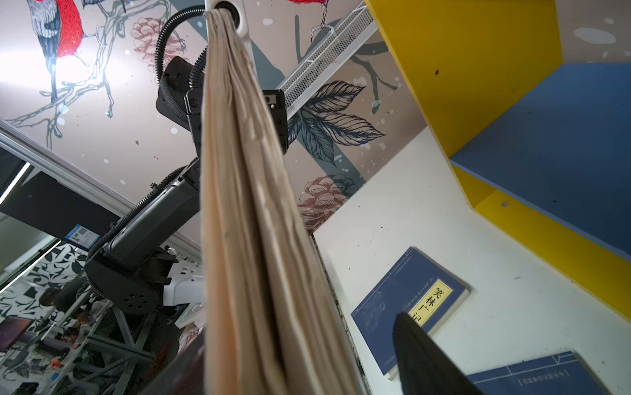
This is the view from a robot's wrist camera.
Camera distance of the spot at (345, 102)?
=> 0.681 metres.
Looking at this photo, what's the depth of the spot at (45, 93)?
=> 0.509 metres.
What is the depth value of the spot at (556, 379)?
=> 0.267 metres.
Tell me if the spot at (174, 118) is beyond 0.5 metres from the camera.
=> No.
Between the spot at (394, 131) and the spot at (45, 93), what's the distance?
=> 0.919 metres.
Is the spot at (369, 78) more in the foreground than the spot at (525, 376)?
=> No.
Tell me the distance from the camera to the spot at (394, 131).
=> 0.753 metres.
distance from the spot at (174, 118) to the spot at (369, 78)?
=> 0.560 metres.
